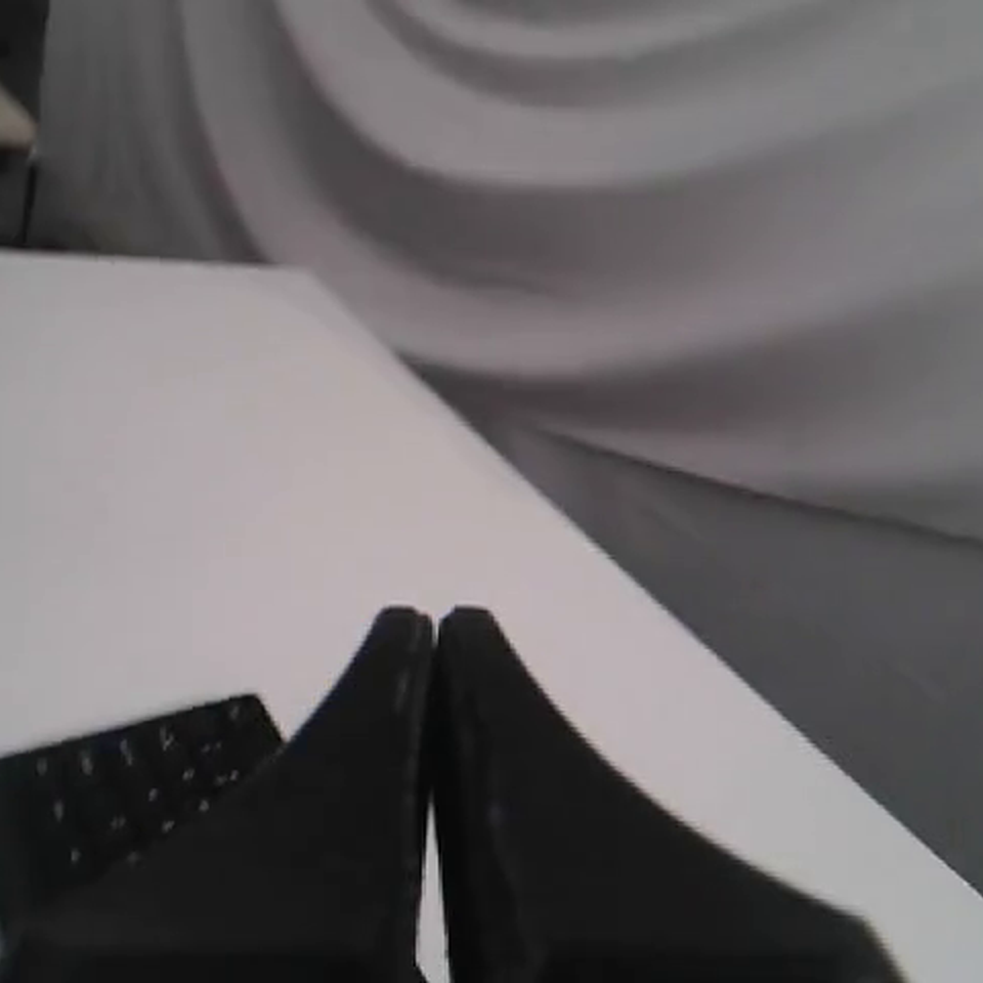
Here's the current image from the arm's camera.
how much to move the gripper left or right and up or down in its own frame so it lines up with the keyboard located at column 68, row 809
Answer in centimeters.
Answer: Left by 15.3 cm and down by 23.0 cm
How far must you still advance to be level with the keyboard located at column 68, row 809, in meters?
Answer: 0.265 m
